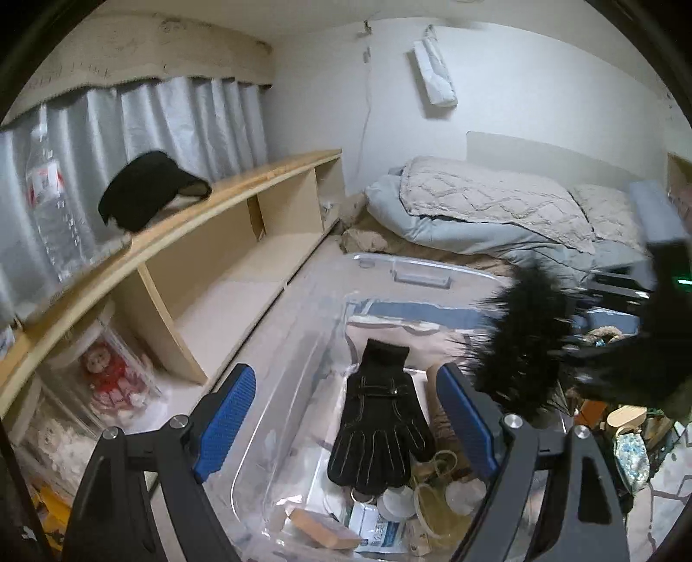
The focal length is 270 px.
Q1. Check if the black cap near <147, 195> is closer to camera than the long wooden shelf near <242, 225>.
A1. yes

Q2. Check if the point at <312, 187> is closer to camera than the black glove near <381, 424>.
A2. no

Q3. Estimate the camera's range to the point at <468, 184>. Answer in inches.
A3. The depth is 28.1 inches.

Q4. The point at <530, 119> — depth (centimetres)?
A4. Close to 72.6 centimetres.

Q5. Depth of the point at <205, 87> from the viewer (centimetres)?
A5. Roughly 57.7 centimetres from the viewpoint.

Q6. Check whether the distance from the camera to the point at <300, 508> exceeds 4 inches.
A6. yes

